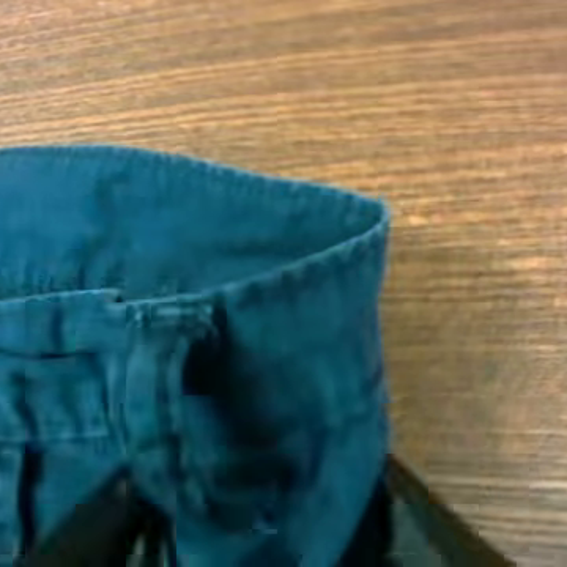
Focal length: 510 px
The denim shorts at x=100, y=317 sits two inches from the gripper's fingertips.
